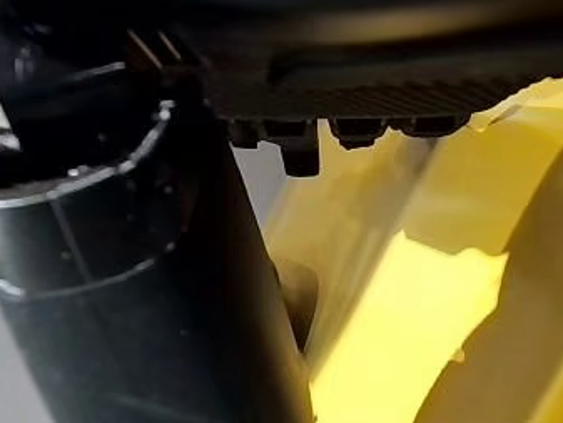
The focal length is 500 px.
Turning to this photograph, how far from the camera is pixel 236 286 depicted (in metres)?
0.061

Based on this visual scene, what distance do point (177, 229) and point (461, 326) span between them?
0.077 meters

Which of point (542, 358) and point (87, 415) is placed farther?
point (542, 358)

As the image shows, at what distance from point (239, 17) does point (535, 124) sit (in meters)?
0.087

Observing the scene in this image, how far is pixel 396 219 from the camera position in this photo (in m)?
0.161

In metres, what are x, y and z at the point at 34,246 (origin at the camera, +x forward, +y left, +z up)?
(0.054, 0.025, -0.004)

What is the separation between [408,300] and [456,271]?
0.020 meters

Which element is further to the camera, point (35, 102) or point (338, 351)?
point (338, 351)

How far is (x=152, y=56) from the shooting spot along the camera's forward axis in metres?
0.056

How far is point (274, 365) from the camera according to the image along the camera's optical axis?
6.7 centimetres

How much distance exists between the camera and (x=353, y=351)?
150 millimetres

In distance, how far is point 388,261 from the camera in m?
0.154

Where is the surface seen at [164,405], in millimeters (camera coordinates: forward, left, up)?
(61, 14, -23)

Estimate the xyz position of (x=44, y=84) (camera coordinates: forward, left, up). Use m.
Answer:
(0.056, 0.025, 0.013)

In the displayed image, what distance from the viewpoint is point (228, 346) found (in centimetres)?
6.0

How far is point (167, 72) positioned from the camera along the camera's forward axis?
0.187 ft

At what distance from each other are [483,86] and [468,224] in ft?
0.216

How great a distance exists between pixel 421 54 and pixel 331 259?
5.80 inches

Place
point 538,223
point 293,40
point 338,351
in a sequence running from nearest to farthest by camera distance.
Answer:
point 293,40, point 538,223, point 338,351

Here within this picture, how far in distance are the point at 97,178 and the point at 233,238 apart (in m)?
0.017

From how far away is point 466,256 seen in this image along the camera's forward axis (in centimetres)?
11.7

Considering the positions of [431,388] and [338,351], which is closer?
[431,388]

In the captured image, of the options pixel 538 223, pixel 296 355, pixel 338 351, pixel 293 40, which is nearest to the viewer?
pixel 293 40
